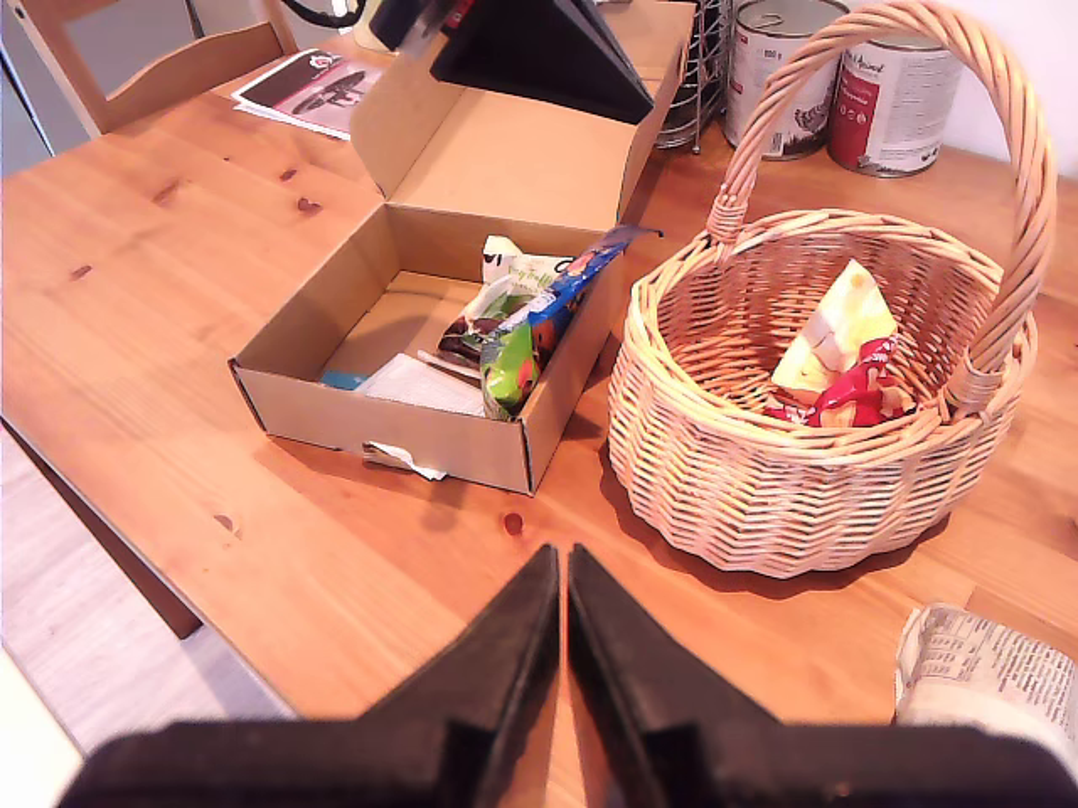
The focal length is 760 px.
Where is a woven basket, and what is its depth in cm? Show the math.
Position in the image: (747, 489)
Opposite edges: (695, 553), (1015, 62)
Apparent span = √((1015 - 695)² + (553 - 62)²) = 586 px
True span ≈ 25.6 cm
Distance = focal length × true span / apparent span = 760 × 25.6 / 586 = 33.2 cm
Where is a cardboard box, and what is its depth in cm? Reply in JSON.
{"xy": [469, 164], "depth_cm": 61.8}
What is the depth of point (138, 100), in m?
0.901
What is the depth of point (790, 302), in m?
0.483
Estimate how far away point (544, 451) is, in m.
0.466
